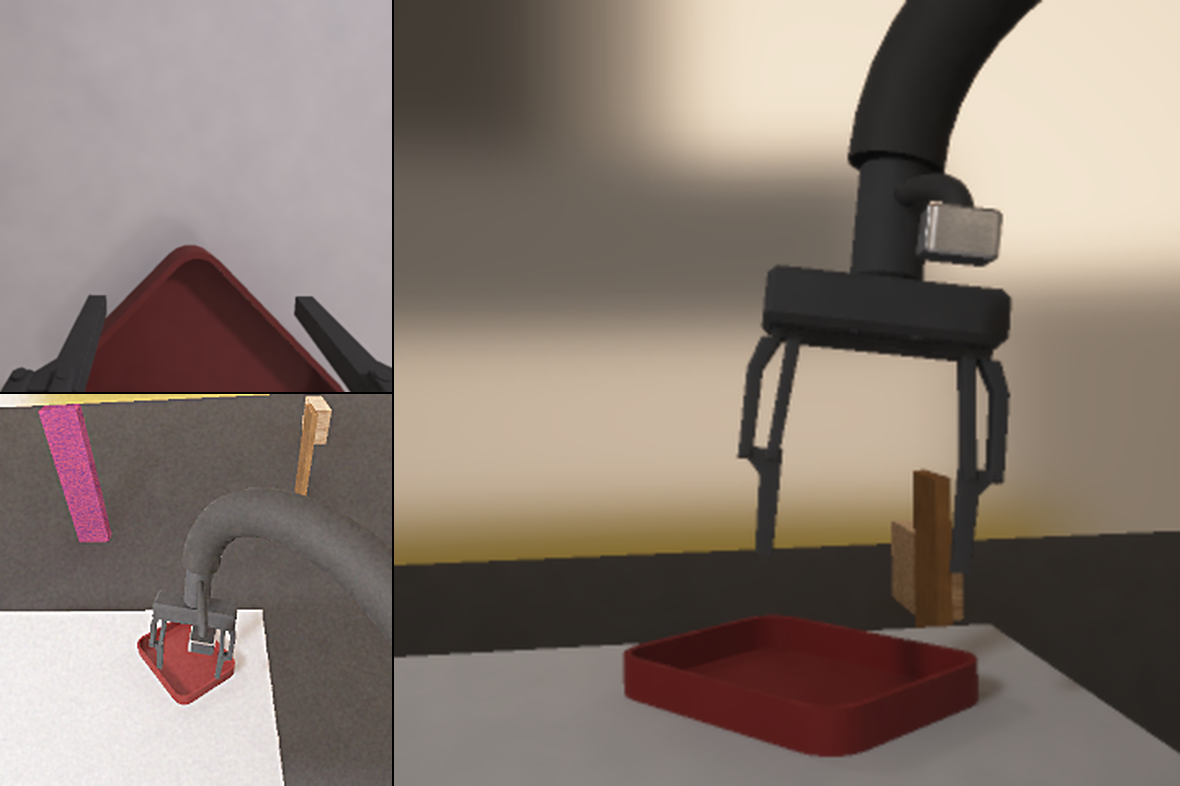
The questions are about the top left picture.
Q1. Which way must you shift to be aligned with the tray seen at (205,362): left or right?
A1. right

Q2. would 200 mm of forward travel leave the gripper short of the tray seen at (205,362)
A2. no

